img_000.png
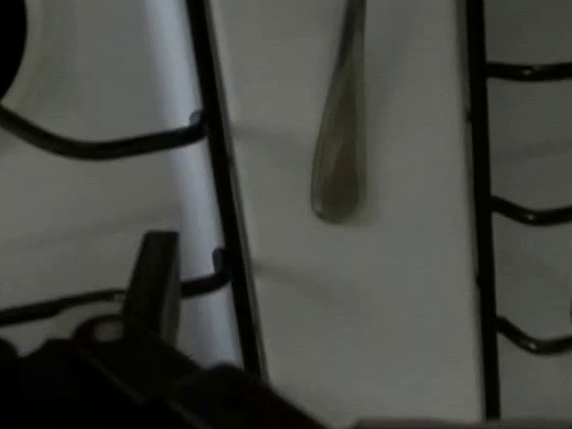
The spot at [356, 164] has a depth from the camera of 301 millimeters.
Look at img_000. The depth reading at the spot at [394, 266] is 320 millimeters.
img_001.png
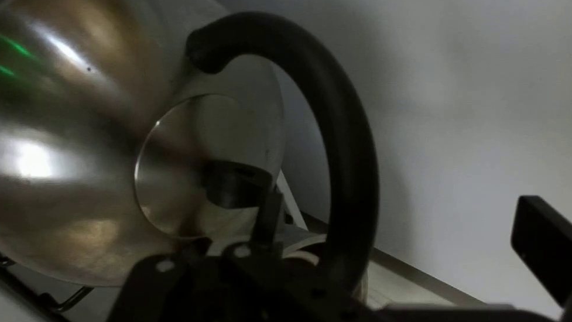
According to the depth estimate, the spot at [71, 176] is 194 millimeters from the camera.
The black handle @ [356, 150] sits 144 millimeters from the camera.
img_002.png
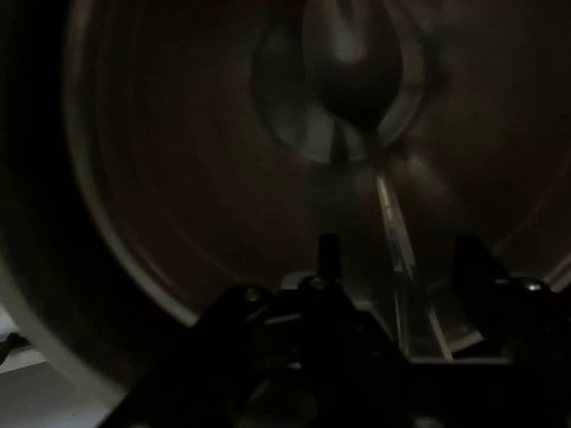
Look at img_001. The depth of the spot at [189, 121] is 207 millimeters.
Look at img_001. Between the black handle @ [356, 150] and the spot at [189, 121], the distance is 94 millimeters.
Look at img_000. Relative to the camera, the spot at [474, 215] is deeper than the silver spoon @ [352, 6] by 44 millimeters.
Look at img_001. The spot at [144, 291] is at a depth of 99 millimeters.
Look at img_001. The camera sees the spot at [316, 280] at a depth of 95 millimeters.
